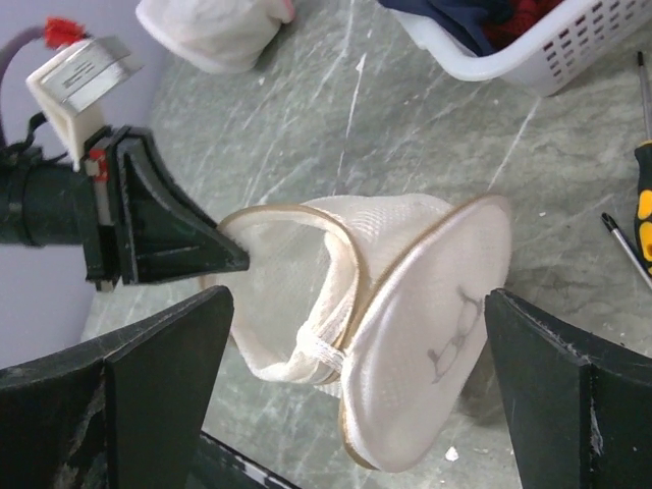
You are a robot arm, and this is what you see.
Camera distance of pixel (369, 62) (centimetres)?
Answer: Around 46.6 centimetres.
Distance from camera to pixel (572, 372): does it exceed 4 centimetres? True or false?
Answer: True.
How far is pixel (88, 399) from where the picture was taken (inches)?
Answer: Around 3.2 inches.
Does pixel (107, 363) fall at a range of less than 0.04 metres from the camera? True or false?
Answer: False.
